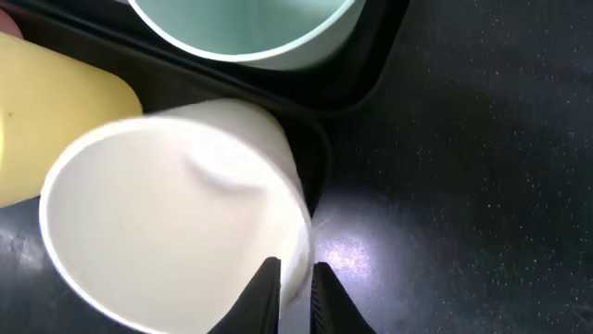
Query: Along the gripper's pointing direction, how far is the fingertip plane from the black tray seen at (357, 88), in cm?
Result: About 8.6 centimetres, forward only.
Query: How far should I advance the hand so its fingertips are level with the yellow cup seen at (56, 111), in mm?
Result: Roughly 38 millimetres ahead of the tips.
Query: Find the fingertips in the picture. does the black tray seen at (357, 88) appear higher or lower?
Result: In the picture, the black tray seen at (357, 88) appears higher than the fingertips.
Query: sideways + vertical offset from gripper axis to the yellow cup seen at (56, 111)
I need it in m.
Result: Move 0.093 metres left and 0.039 metres up.
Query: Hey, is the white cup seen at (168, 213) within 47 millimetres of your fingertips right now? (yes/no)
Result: no
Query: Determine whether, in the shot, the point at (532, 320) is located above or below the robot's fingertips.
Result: The point at (532, 320) appears below the robot's fingertips in the shot.
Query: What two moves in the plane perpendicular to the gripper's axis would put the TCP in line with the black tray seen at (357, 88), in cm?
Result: It's 3.0 centimetres right and 3.7 centimetres up in the gripper's frame.
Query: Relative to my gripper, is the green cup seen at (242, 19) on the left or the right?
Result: left
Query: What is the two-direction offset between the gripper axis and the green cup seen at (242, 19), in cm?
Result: In the end effector's frame, pointing the fingers straight at the green cup seen at (242, 19) calls for a shift of 2.9 centimetres left and 6.8 centimetres up.
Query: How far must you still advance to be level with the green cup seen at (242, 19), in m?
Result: 0.100 metres from the fingertips.
